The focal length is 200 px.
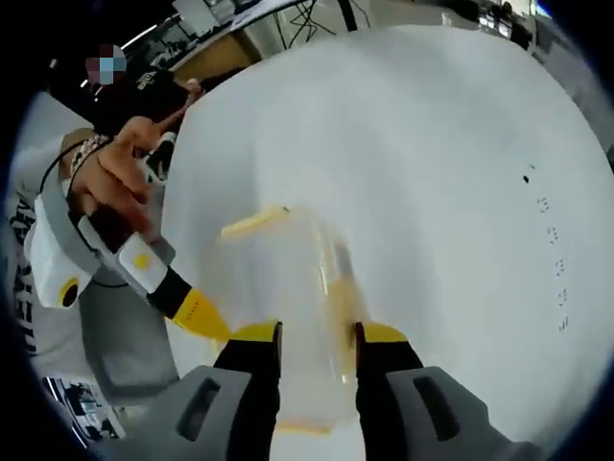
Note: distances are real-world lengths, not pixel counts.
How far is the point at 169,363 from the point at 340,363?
0.309m

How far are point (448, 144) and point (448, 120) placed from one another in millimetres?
45

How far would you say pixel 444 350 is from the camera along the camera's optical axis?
14.4 cm

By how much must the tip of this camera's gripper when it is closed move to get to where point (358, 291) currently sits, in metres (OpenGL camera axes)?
(0.030, 0.000, -0.058)

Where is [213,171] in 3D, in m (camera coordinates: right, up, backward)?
(-0.164, 0.102, -0.290)

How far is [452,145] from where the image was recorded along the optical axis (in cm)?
18.6

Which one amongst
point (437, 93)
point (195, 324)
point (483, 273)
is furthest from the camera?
point (437, 93)

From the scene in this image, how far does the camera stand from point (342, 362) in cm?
17.2

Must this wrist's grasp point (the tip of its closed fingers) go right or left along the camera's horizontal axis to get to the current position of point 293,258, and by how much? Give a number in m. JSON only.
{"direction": "left", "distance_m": 0.034}

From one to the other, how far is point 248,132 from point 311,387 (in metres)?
0.364

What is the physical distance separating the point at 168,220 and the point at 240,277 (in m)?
0.211

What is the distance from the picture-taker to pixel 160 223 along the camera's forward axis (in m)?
0.317

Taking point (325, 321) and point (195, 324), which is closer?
point (195, 324)

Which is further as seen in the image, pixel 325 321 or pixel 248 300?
pixel 248 300

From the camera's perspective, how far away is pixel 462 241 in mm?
163

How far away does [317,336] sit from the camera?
18.6 cm

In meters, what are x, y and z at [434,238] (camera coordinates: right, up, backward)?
(0.116, -0.005, -0.174)

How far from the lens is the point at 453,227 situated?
6.67 inches

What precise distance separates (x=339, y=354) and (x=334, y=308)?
49 millimetres

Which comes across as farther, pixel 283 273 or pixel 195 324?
pixel 283 273

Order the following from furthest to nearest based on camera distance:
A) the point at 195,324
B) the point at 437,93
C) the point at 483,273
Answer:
the point at 437,93 > the point at 483,273 > the point at 195,324

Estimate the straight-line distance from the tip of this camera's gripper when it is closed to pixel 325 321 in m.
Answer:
0.068

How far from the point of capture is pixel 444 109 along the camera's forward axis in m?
0.198

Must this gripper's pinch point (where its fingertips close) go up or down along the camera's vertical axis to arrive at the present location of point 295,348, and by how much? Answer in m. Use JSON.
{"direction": "down", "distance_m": 0.065}

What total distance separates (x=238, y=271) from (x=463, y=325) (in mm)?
257

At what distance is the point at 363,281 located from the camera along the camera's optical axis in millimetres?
186

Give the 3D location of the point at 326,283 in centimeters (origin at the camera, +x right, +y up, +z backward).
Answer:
(1.2, -4.9, -19.6)
